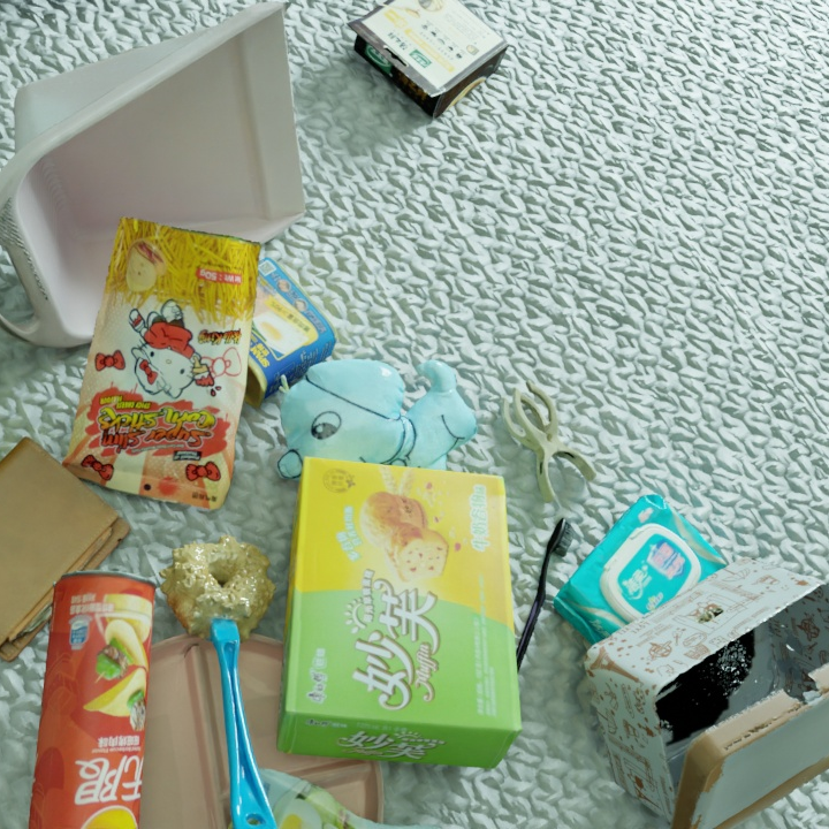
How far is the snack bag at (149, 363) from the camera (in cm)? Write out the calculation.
Opposite edges: (193, 230), (140, 494)
Real size ≈ 20.4 cm
Size in the image = √((193 − 140)² + (494 − 230)²) = 269 px
Focal length ≈ 1060 px
Distance = focal length × real size / size in the image = 1060 × 20.4 / 269 = 80.4 cm
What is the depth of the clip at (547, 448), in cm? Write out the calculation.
Opposite edges: (502, 401), (555, 497)
Real size ≈ 9.2 cm
Size in the image = √((555 − 502)² + (497 − 401)²) = 110 px
Distance = focal length × real size / size in the image = 1060 × 9.2 / 110 = 88.7 cm
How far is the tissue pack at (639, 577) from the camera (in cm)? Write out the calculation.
Opposite edges: (578, 632), (691, 525)
Real size ≈ 12.4 cm
Size in the image = √((691 − 578)² + (632 − 525)²) = 156 px
Distance = focal length × real size / size in the image = 1060 × 12.4 / 156 = 84.3 cm
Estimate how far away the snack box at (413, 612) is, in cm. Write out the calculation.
Opposite edges: (397, 465), (397, 761)
Real size ≈ 21.3 cm
Size in the image = 761 − 465 = 296 px
Distance = focal length × real size / size in the image = 1060 × 21.3 / 296 = 76.3 cm
